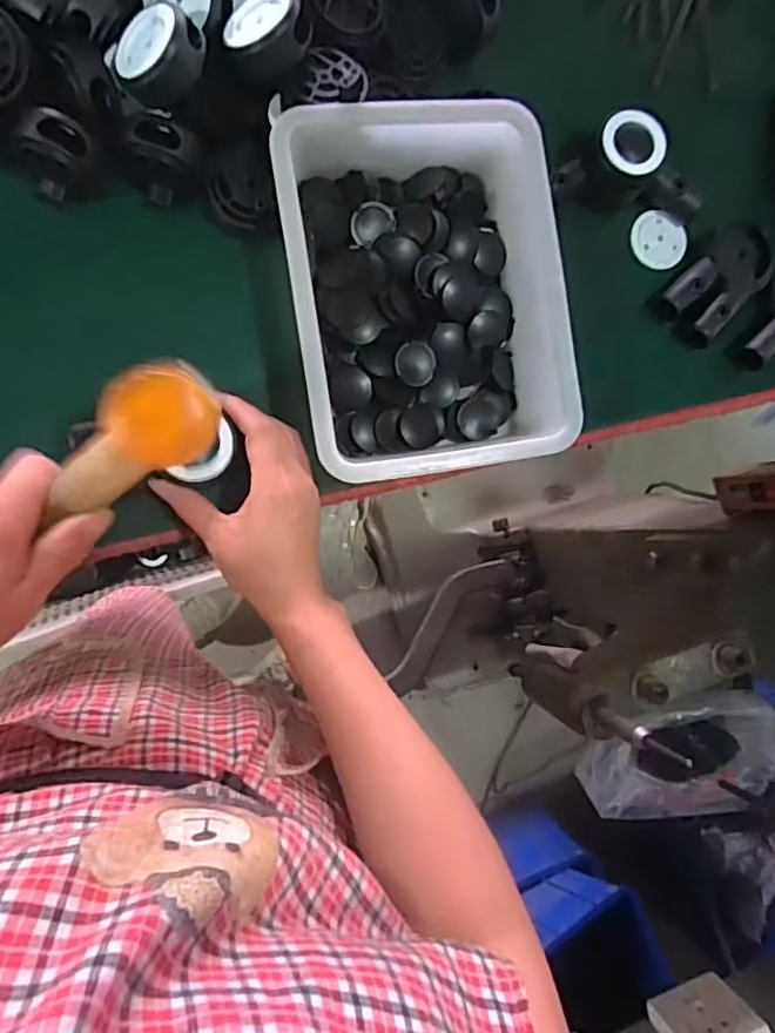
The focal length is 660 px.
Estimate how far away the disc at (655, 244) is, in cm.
52.3
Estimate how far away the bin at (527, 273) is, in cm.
45.7
